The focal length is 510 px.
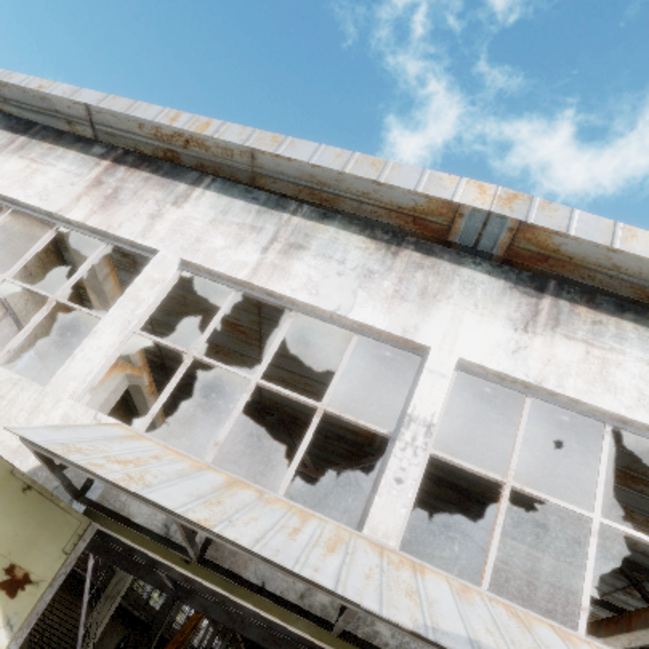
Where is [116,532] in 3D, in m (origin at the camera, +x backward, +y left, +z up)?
(-4.87, 2.14, -2.14)

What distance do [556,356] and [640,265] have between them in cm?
170

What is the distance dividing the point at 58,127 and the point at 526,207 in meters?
8.01

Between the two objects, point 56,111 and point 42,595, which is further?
point 56,111

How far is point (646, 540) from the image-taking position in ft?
18.5

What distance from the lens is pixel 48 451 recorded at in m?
3.69

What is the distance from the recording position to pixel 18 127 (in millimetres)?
9119

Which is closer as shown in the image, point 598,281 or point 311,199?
point 598,281

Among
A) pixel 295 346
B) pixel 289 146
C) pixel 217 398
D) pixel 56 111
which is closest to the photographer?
pixel 289 146

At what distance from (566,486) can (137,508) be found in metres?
9.68

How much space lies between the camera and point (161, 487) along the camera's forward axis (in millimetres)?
3913

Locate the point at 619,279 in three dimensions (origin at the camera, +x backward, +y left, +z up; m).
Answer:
(-7.60, -3.93, 0.56)

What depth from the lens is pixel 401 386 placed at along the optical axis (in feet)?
36.9

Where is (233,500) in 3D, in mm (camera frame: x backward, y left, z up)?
(-4400, 827, -1585)

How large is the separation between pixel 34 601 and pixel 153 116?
7303 millimetres

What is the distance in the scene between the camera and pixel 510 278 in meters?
7.71

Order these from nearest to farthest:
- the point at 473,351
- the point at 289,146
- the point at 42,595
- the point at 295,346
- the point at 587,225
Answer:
the point at 42,595, the point at 473,351, the point at 587,225, the point at 289,146, the point at 295,346

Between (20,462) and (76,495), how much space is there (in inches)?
35.9

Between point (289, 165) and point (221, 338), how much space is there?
5.46 meters

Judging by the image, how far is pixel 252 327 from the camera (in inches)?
457

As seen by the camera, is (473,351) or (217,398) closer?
(473,351)

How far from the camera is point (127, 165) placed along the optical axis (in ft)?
28.4

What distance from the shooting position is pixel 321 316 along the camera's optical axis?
7157 millimetres
